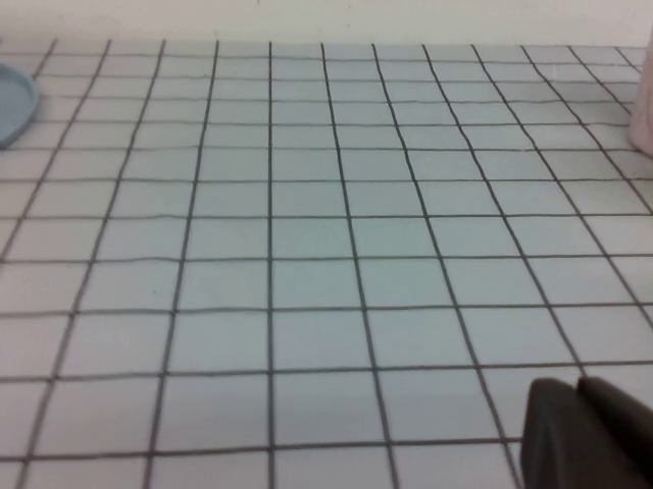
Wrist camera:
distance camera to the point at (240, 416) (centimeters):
25.5
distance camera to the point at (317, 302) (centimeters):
30.7
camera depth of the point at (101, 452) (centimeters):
24.0
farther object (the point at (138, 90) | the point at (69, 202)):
point at (138, 90)
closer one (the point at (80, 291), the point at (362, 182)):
point at (80, 291)
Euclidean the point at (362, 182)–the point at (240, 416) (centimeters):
18.4
